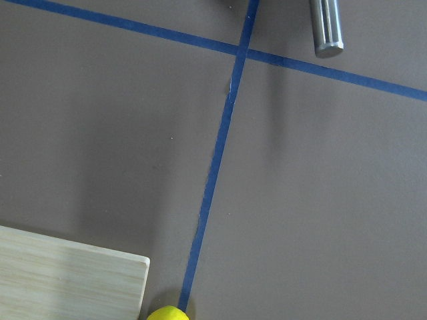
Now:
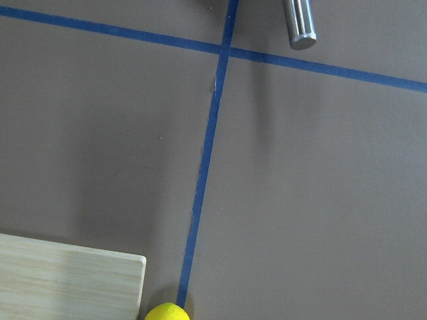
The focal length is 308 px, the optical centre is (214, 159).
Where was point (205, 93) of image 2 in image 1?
[220, 95]
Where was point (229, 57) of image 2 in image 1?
[246, 59]
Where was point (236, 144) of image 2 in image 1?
[248, 148]
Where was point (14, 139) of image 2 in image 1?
[21, 130]
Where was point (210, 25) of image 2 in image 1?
[228, 24]
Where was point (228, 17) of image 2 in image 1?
[247, 17]
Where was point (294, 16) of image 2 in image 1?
[321, 23]
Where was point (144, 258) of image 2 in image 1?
[148, 259]
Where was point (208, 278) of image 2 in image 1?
[211, 283]
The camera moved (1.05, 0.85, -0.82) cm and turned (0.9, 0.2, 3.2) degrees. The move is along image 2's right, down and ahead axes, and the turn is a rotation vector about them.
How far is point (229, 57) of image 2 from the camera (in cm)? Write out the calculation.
Same point in image 1: (246, 59)
Lens distortion: small
With the camera's turn undone = (246, 59) rotated by (-0.9, -0.2, -3.2) degrees = (239, 63)
Disparity in x = 239 - 229 = 10 px
Pixels from centre = 239 - 214 = 25 px
Depth = (focal length × move right - pixels from centre × move ahead) / disparity = (308 × 1.05 - 25 × (-0.82)) / 10 = (323.4 - (-20.5)) / 10 = 343.9 / 10 = 34.4 cm
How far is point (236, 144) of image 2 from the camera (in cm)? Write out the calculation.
Same point in image 1: (248, 148)
Lens distortion: small
With the camera's turn undone = (248, 148) rotated by (-0.9, -0.2, -3.2) degrees = (246, 151)
Disparity in x = 246 - 236 = 10 px
Pixels from centre = 246 - 214 = 32 px
Depth = (focal length × move right - pixels from centre × move ahead) / disparity = (308 × 1.05 - 32 × (-0.82)) / 10 = (323.4 - (-26.24)) / 10 = 349.64 / 10 = 35.0 cm
